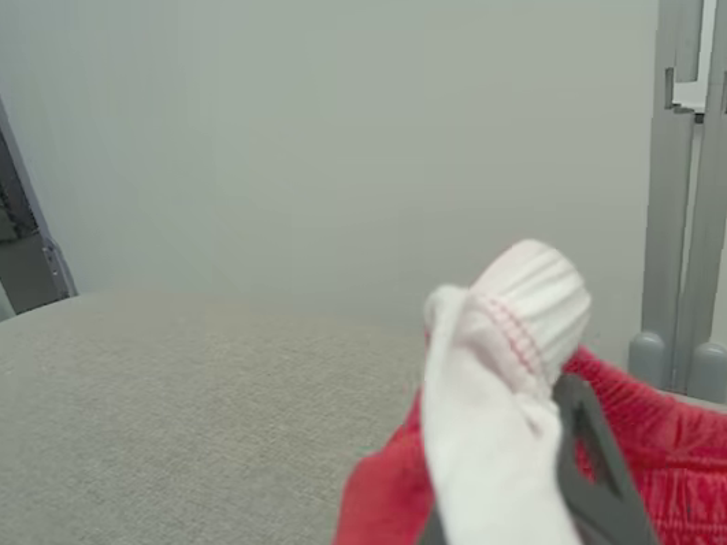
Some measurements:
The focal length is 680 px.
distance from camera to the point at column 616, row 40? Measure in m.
0.588
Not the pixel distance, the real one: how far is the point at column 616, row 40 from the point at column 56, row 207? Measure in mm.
944
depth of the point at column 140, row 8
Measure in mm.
926
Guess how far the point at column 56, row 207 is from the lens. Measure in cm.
121.2
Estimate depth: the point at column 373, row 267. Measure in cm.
86.1
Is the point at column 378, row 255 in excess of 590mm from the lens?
Yes
